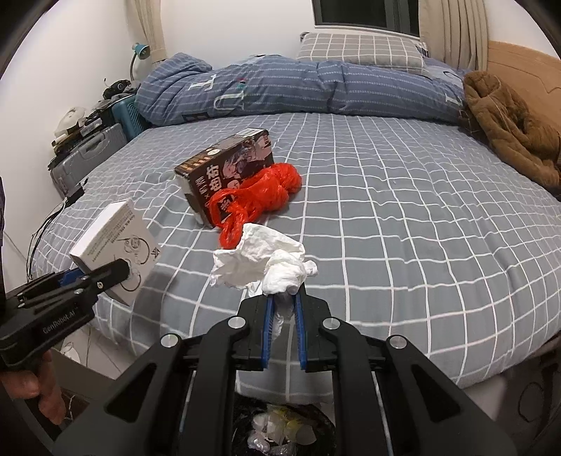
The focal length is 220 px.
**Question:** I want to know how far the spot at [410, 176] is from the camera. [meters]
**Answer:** Its depth is about 0.353 m.

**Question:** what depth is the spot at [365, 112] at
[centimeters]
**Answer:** 70.8 cm from the camera.

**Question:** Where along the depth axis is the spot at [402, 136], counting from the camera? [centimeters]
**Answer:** Around 54.3 cm.

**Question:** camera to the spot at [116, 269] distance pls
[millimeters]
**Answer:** Approximately 131 mm.

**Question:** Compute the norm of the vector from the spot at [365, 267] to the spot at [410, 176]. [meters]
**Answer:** Straight line: 0.248 m.

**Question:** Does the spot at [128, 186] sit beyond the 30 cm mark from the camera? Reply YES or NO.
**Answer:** YES

